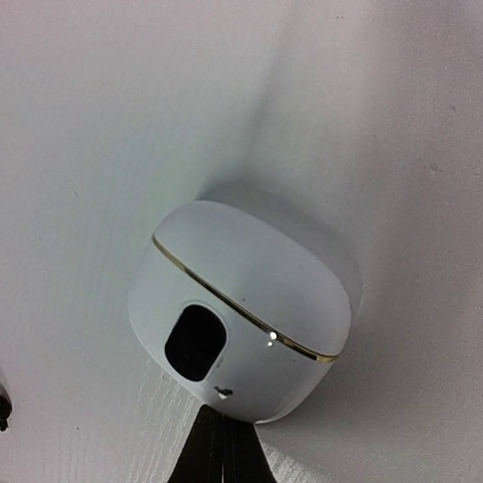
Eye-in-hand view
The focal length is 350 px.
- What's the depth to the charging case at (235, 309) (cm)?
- Roughly 6.9cm from the viewpoint.
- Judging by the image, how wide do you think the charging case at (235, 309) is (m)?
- 0.052m
